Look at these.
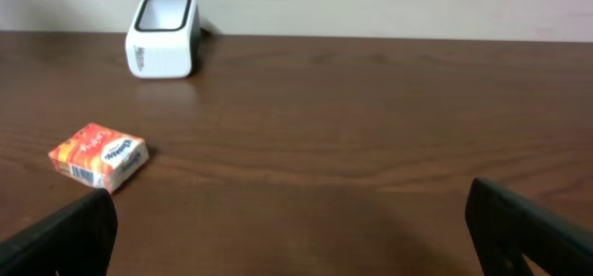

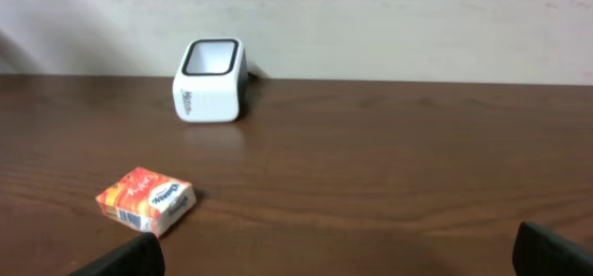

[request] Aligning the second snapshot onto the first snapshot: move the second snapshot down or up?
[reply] up
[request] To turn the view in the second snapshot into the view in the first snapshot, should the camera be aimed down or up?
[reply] down
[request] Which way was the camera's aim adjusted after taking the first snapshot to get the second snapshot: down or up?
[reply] up
